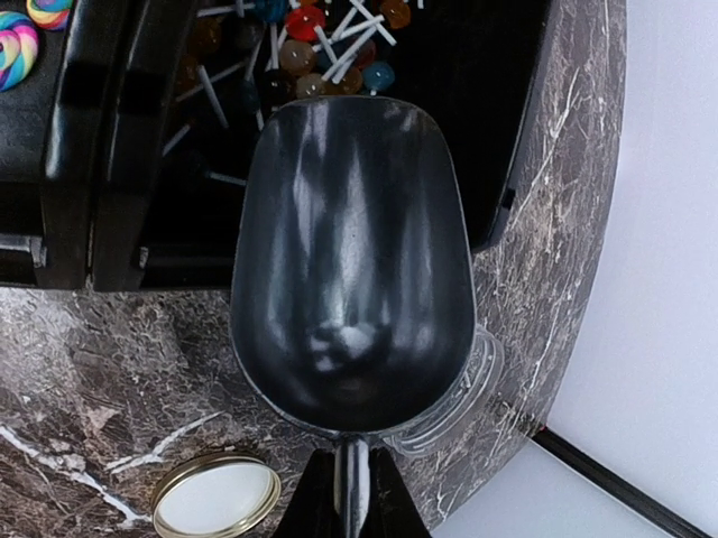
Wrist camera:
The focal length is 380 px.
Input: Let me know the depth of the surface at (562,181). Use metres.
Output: 0.316 metres
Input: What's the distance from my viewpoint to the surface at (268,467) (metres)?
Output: 0.205 metres
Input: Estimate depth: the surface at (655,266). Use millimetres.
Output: 432 millimetres
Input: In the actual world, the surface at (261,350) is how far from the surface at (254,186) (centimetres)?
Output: 4.1 centimetres
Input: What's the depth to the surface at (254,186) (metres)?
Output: 0.095 metres
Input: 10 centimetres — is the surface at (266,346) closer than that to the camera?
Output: Yep
